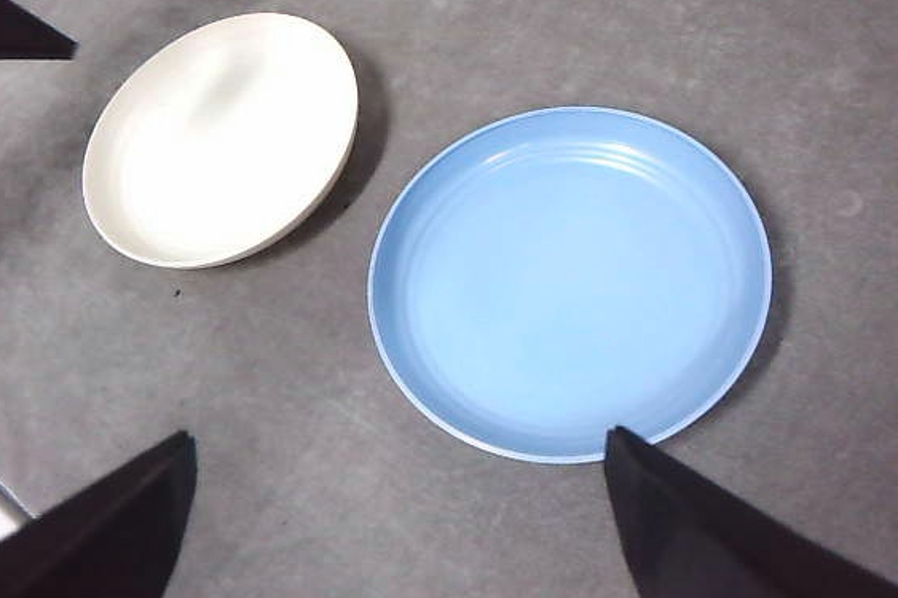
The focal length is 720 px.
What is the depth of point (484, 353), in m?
0.379
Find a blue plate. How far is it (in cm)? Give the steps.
Position in the image: (573, 283)
Edge pixels: (376, 345), (762, 223)
Span in the image = sqrt((762 - 376)^2 + (345 - 223)^2) = 405 px
True span: about 19.9 cm
Distance = focal length * true span / span in the image = 720 * 19.9 / 405 = 35.4 cm
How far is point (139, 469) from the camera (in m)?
0.105
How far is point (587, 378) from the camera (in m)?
0.359
